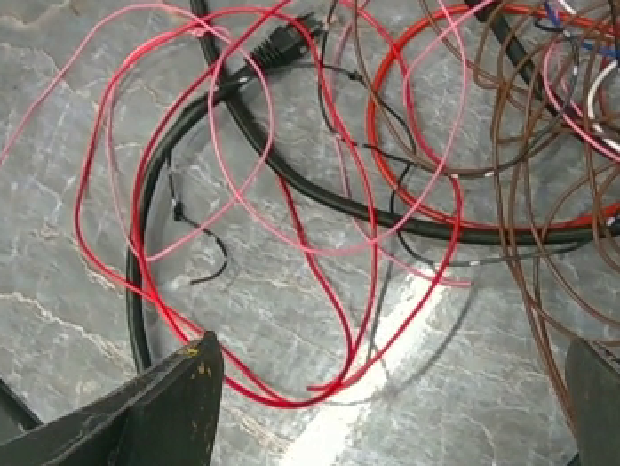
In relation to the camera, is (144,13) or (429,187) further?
(144,13)

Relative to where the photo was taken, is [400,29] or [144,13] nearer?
[400,29]

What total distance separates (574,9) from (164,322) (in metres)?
0.207

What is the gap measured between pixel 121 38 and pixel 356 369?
0.644 feet

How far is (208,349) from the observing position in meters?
0.144

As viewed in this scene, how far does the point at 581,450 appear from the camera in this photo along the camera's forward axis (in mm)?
132

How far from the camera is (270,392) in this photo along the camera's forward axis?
0.863ft

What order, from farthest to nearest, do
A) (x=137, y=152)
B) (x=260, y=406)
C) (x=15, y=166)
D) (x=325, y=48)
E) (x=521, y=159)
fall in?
(x=15, y=166) → (x=137, y=152) → (x=325, y=48) → (x=260, y=406) → (x=521, y=159)

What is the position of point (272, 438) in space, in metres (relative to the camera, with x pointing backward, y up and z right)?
(-0.271, -0.080, -0.014)

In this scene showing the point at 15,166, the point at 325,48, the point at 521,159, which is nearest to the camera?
the point at 521,159

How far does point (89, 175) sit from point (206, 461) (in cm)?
22.3

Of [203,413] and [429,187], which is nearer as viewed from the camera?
[203,413]

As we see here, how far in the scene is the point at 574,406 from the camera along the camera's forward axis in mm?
138

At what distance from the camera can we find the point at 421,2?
0.933 ft

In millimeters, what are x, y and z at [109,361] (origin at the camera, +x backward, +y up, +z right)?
(-308, -55, -85)

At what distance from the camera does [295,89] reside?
0.302 metres

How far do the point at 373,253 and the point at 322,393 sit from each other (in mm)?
53

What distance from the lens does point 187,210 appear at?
309 millimetres

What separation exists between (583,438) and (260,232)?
18.4 cm

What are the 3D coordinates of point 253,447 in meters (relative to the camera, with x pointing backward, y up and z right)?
(-0.274, -0.084, -0.022)

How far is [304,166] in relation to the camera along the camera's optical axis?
292mm

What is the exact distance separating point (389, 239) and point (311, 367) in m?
0.058

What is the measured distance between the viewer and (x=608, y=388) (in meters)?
0.113
